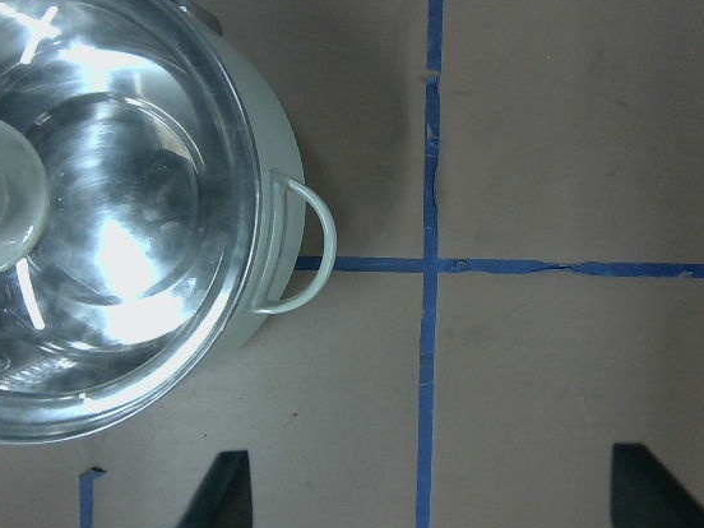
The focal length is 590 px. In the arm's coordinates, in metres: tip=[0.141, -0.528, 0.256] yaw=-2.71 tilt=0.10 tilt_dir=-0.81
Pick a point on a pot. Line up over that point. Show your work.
Pot: pixel (140, 194)
Going straight down, the gripper lands at: (414, 330)
Error right in the picture ≈ -0.164 m
Error up in the picture ≈ 0.093 m
Picture right, in the arm's axes = (cos(yaw), sin(yaw)) = (cos(-2.71), sin(-2.71)) = (-0.908, -0.418)
Picture up, in the arm's axes = (-sin(yaw), cos(yaw)) = (0.418, -0.908)
Move = error right * picture right + error up * picture up = -0.164 * (-0.908, -0.418) + 0.093 * (0.418, -0.908) = (0.188, -0.016) m
Goal = tip + move = (0.141, -0.528) + (0.188, -0.016) = (0.329, -0.544) m
Length of the move = sqrt(0.188^2 + (-0.016)^2) = 0.189 m
Lined up to begin with (within 0.02 m)? 0.189 >= 0.02, so no
